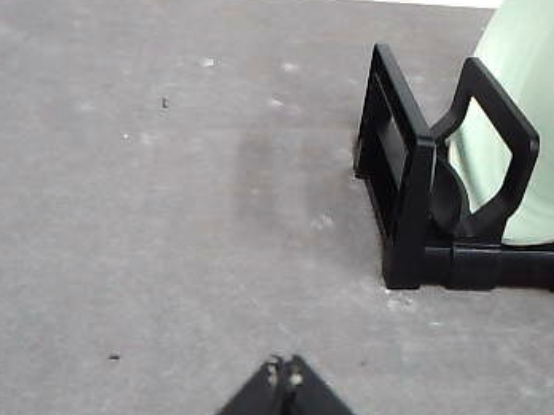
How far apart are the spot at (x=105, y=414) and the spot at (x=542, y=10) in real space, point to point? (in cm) They're about 31.4 cm apart.
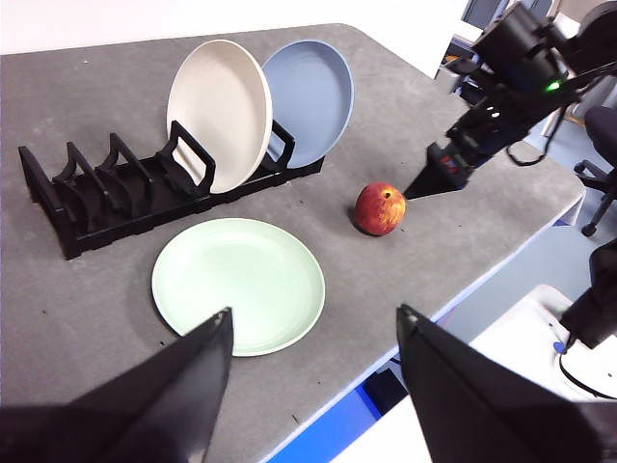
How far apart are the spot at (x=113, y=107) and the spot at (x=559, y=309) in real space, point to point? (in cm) They're about 75.7 cm apart.
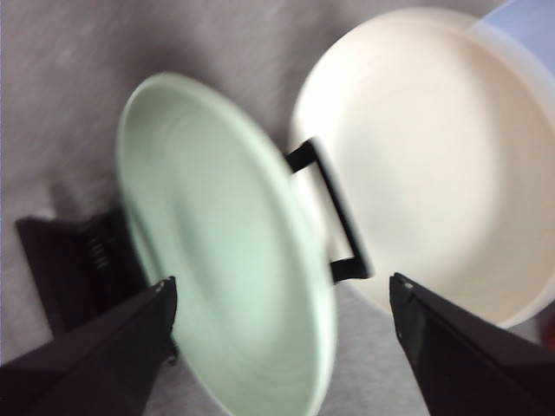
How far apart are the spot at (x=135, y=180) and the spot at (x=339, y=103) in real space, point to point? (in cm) They're about 15.0 cm apart.
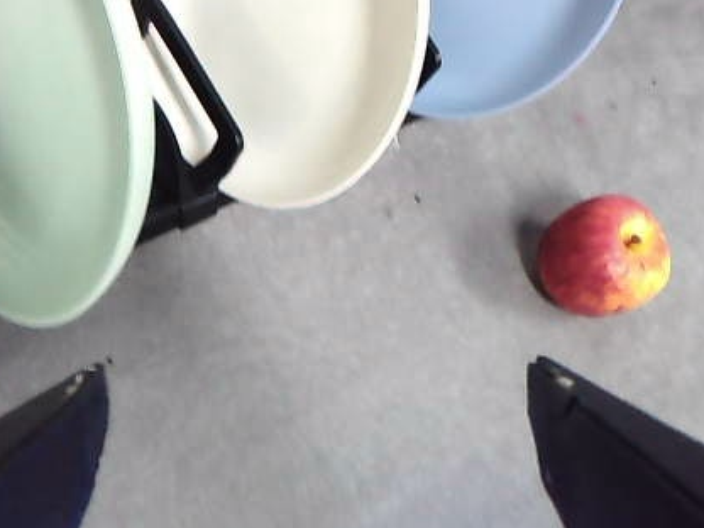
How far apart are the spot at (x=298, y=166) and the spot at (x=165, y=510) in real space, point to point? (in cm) They're about 18.3 cm apart.
